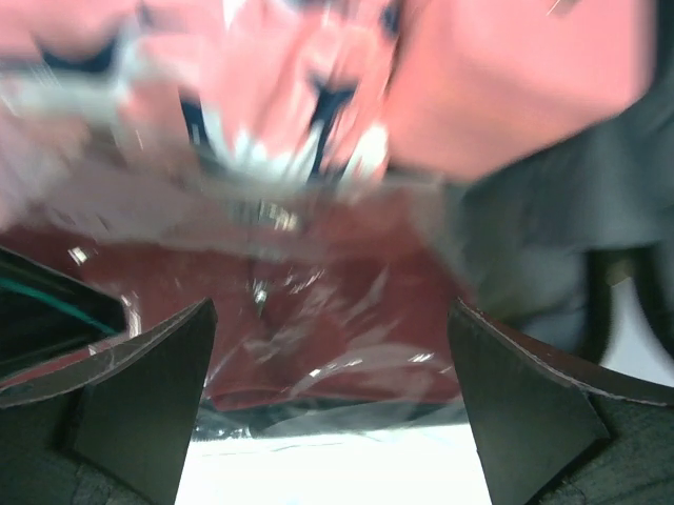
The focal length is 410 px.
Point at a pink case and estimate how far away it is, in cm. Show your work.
Position in the image: (499, 79)
Opposite edges: (390, 90), (643, 90)
Size in the image = 643 - 390 = 253 px
Actual size ~ 14.2 cm
Depth = focal length * actual size / size in the image = 410 * 14.2 / 253 = 23.0 cm
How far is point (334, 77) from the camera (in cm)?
23.6
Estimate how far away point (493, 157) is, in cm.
29.5
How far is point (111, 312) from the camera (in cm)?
15.0
